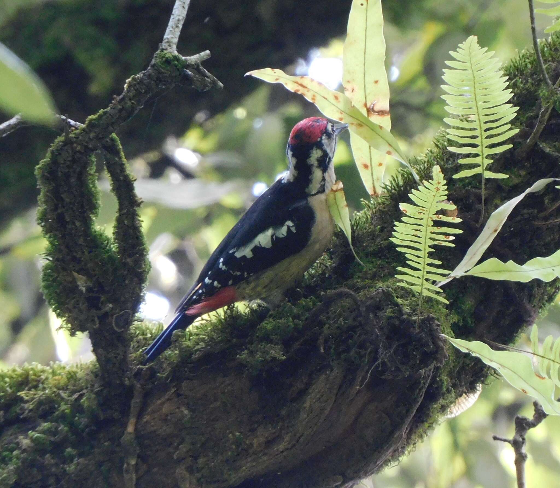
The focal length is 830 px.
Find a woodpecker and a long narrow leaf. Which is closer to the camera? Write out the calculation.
Woodpecker: at (270, 234), depth ~ 55.0 cm
Long narrow leaf: at (336, 109), depth ~ 45.8 cm
Compare the depths: 45.8 < 55.0
Closer: long narrow leaf
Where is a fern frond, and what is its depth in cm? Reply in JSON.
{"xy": [478, 108], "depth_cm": 42.2}
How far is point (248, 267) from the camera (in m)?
0.544
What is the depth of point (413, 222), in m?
0.406
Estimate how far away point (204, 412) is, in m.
0.467
